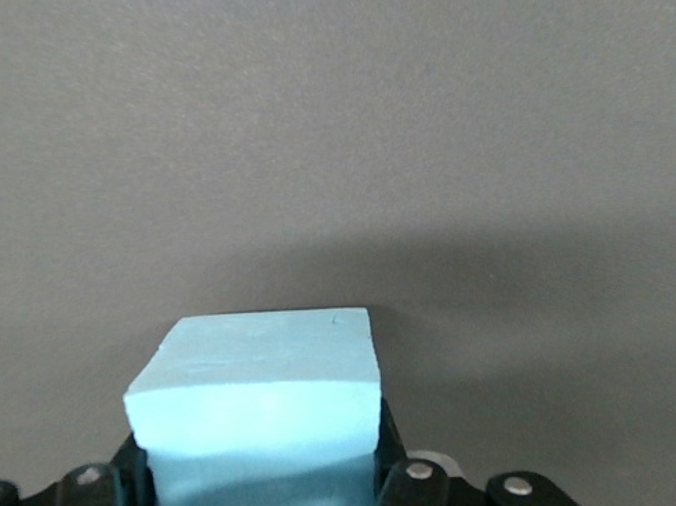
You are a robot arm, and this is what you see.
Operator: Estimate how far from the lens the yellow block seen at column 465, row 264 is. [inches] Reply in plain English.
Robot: I don't see a yellow block.
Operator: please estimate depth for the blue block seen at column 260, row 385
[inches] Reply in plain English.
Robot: The blue block seen at column 260, row 385 sits about 4.9 inches away.
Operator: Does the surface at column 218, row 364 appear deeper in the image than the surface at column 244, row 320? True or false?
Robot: false
